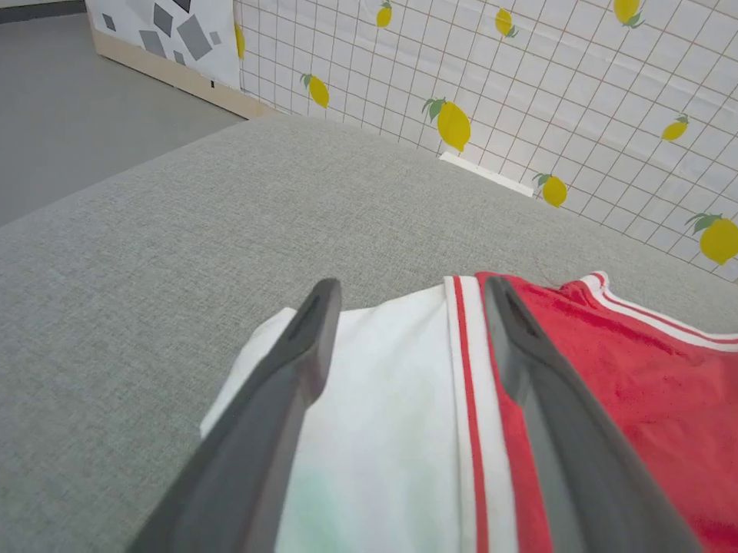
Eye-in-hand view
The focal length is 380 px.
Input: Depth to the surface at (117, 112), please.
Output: About 40.2 in.
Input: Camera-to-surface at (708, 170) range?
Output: About 24.8 in.
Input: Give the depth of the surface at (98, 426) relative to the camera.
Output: About 5.8 in.
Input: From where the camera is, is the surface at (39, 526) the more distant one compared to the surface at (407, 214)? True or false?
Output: False.
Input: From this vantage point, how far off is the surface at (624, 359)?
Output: About 7.5 in.
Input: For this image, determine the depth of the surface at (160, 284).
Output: About 7.8 in.
